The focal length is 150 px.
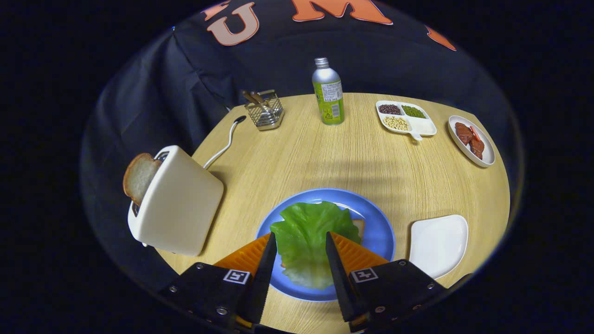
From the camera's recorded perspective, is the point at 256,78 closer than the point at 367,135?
No

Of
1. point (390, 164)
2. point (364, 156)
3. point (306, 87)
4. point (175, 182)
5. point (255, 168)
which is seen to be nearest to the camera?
point (175, 182)

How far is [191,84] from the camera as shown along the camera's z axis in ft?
1.907

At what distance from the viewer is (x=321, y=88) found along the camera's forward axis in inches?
10.90

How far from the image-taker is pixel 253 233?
25.2 centimetres

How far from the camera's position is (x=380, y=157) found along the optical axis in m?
0.281

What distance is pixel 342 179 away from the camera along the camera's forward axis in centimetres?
27.9

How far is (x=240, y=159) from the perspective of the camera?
1.274 ft

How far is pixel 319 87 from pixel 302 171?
213mm

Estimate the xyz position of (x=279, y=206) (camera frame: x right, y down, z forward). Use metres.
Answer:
(-0.035, 0.061, 0.235)

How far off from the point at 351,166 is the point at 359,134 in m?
0.108

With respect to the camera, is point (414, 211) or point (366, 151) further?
point (366, 151)

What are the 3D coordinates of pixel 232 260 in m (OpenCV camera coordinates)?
(-0.050, 0.073, 0.085)

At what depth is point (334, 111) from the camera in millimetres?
330

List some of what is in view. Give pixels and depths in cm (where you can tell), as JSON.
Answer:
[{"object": "white tray", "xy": [438, 243]}, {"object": "wire cutlery holder", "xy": [265, 110]}, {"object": "blue plate", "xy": [379, 234], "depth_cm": 18.2}, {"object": "green lettuce leaf", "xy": [308, 227]}, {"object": "green-labelled metal bottle", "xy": [328, 93], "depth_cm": 28.3}, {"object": "cream toaster", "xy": [178, 201], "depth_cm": 20.0}]

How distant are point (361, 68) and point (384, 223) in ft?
1.925

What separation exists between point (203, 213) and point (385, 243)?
329 millimetres

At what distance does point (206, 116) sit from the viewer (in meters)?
0.780
